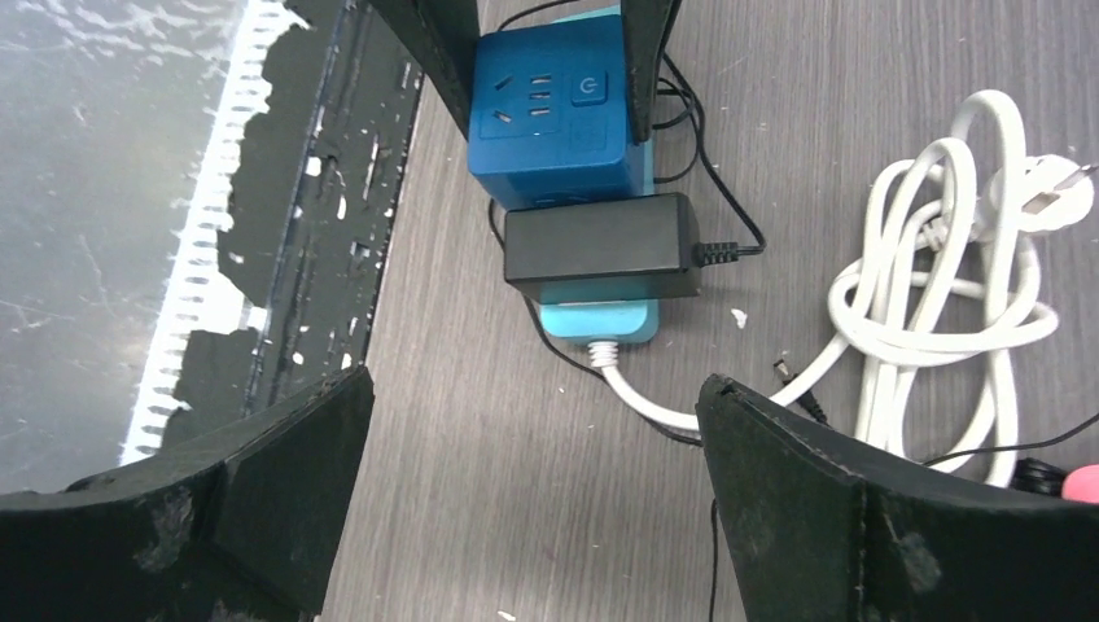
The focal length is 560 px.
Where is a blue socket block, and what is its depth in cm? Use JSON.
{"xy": [555, 154], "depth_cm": 19.8}
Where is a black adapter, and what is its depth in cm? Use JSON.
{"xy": [608, 252], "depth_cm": 20.5}
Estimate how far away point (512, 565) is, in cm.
27.1
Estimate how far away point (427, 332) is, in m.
0.30
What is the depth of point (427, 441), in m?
0.29
